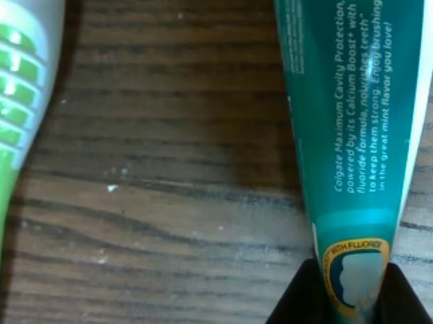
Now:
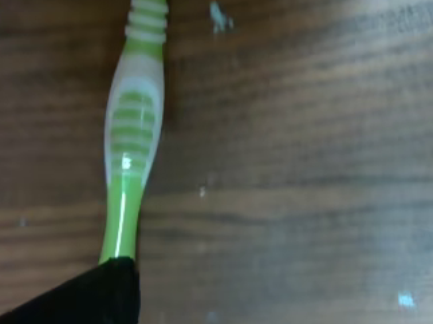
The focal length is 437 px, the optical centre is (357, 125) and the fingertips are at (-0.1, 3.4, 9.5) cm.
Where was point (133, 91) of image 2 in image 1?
[2, 23]
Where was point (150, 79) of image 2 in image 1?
[36, 11]
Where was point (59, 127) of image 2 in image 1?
out of view
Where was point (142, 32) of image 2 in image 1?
out of view
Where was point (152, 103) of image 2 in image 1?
[33, 47]
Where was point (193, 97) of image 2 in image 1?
[113, 51]
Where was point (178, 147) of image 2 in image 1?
[84, 120]
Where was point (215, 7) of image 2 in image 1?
out of view
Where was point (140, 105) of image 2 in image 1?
[10, 45]
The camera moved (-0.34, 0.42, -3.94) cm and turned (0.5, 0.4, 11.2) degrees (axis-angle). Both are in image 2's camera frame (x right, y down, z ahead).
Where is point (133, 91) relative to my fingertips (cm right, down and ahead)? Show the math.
Same point in image 1: (2, 23)
Lens distortion: small
Corrected for the turn = (2, 23) rotated by (-0.5, -0.4, -11.2) degrees = (-15, 98)
Disparity in x = -15 - 133 = -148 px
Pixels from centre = -15 - 357 = -372 px
Depth = (focal length × move right - pixels from centre × move ahead) / disparity = (437 × (-0.34) - (-372) × (-3.94)) / (-148) = (-148.58 - 1465.68) / (-148) = -1614.26 / (-148) = 10.9 cm
Right of the camera = (x - centre x) × depth / focal length = (133 - 357) × 10.9 / 437 = -5.6 cm
Down from the camera = (y - centre y) × depth / focal length = (91 - 125) × 10.9 / 437 = -0.8 cm
Offset = (right, down, depth) - fingertips = (-5.6, -0.8, 10.9) - (-0.1, 3.4, 9.5) = (-5.5, -4.2, 1.4) cm
Would closing now pinch that exact spot? no
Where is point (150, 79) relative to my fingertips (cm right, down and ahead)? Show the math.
Same point in image 1: (36, 11)
Lens distortion: small
Corrected for the turn = (36, 11) rotated by (-0.5, -0.4, -11.2) degrees = (16, 79)
Disparity in x = 16 - 150 = -134 px
Pixels from centre = 16 - 357 = -341 px
Depth = (focal length × move right - pixels from centre × move ahead) / disparity = (437 × (-0.34) - (-341) × (-3.94)) / (-134) = (-148.58 - 1343.54) / (-134) = -1492.12 / (-134) = 11.1 cm
Right of the camera = (x - centre x) × depth / focal length = (150 - 357) × 11.1 / 437 = -5.3 cm
Down from the camera = (y - centre y) × depth / focal length = (79 - 125) × 11.1 / 437 = -1.2 cm
Offset = (right, down, depth) - fingertips = (-5.3, -1.2, 11.1) - (-0.1, 3.4, 9.5) = (-5.2, -4.6, 1.6) cm
Would closing now pinch that exact spot? no
